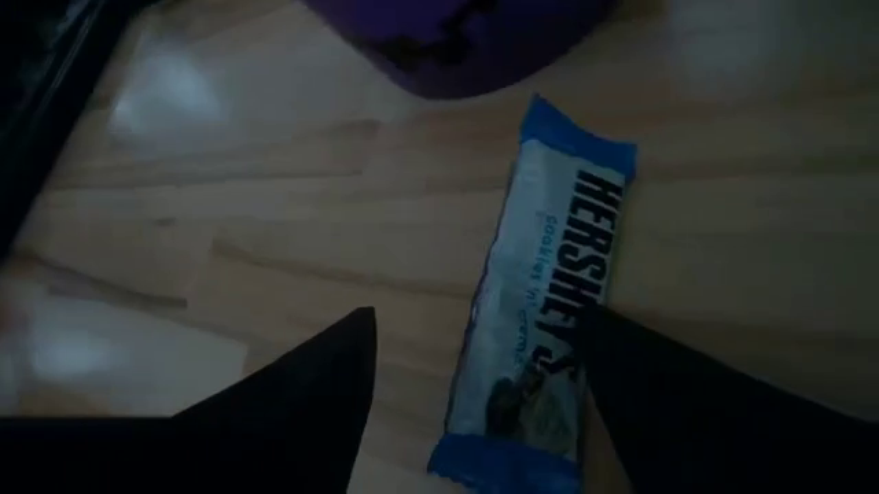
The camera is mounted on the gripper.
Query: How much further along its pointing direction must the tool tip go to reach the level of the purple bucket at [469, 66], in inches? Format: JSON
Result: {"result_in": 2.0}
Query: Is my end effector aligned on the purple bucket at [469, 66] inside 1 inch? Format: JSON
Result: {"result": false}
